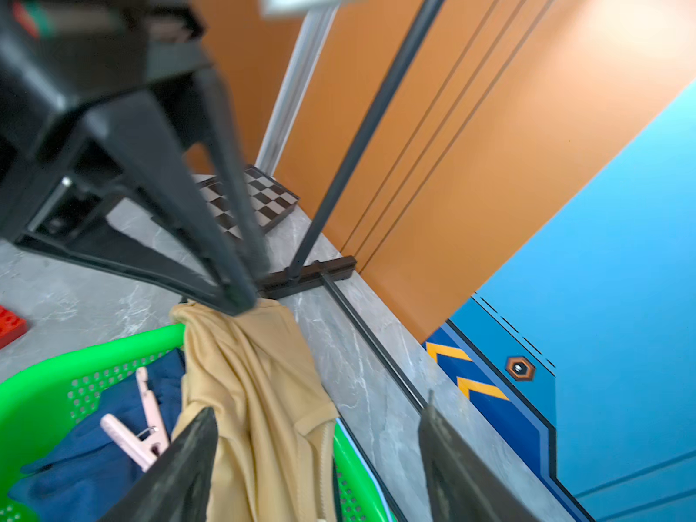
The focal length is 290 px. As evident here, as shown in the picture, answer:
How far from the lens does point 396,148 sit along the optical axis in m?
0.621

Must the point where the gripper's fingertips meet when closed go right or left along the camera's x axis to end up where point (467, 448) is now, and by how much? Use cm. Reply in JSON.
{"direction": "right", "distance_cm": 3.9}

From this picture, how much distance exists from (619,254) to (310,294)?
481 mm

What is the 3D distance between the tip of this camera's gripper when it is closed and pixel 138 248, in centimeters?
9.0

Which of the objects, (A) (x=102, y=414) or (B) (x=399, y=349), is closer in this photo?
(A) (x=102, y=414)

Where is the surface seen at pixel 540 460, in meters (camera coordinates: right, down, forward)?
(0.341, 0.332, 0.570)

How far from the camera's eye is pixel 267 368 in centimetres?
28.7

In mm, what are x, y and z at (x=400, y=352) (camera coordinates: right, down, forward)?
(99, 167, 592)

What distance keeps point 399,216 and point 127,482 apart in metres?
0.575

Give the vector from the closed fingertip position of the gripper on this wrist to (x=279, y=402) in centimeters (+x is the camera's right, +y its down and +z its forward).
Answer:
(-5.4, 6.9, 16.3)

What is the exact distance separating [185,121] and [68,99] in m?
0.049

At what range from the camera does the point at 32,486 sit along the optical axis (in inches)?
6.47

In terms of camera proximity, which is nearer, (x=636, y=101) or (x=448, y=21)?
(x=636, y=101)

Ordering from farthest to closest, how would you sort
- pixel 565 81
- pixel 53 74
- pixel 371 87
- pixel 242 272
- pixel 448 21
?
1. pixel 371 87
2. pixel 448 21
3. pixel 565 81
4. pixel 242 272
5. pixel 53 74

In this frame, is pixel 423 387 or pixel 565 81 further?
pixel 423 387

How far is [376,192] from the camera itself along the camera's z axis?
0.665 meters

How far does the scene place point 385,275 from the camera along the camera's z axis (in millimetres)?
689

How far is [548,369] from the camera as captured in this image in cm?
54.2

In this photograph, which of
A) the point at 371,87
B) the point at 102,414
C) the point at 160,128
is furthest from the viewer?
the point at 371,87

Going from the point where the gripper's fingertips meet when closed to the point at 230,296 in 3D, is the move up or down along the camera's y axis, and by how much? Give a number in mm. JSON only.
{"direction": "up", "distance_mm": 36}

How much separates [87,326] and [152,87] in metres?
0.375

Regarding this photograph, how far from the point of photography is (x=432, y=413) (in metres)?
0.091

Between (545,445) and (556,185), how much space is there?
422mm

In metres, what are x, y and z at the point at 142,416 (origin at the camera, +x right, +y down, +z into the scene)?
(-0.153, 0.107, 0.203)

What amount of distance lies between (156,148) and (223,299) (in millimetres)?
57

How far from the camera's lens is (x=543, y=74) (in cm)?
47.1

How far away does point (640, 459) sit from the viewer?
49.3 cm
